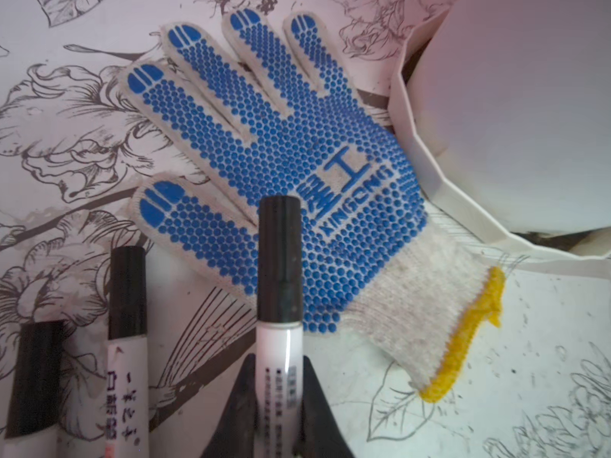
From where the camera sits, does pixel [520, 415] lie nearer than pixel [265, 379]?
Options: No | Yes
No
From where the camera sits, does pixel [374, 381] lie nearer than pixel [98, 373]?
Options: No | Yes
No
From where the camera sits, does pixel [528, 155] lie nearer than pixel [490, 255]?
Options: Yes | No
Yes
